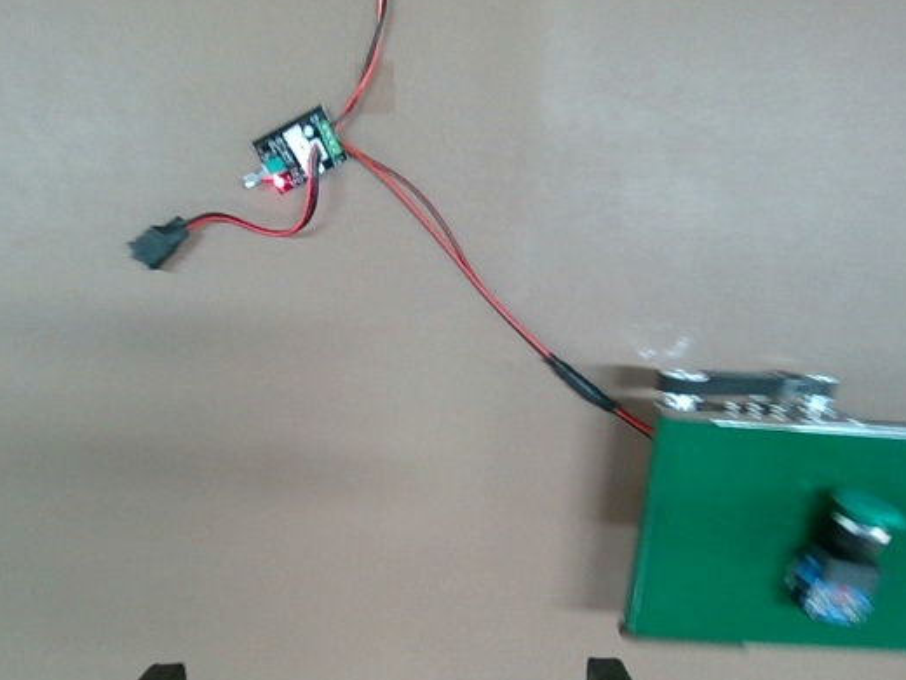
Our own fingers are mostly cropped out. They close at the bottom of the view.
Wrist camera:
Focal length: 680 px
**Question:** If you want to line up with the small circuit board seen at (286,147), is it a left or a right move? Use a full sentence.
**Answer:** To center on the small circuit board seen at (286,147), the arm must translate left.

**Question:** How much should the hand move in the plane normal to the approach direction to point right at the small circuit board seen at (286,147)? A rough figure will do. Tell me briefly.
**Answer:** It's 8 cm left and 21 cm up.

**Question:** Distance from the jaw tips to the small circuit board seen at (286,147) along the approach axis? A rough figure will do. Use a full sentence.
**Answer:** Ignoring sideways offset, the small circuit board seen at (286,147) is ahead of the fingertips along the gripper's axis by 27 cm.

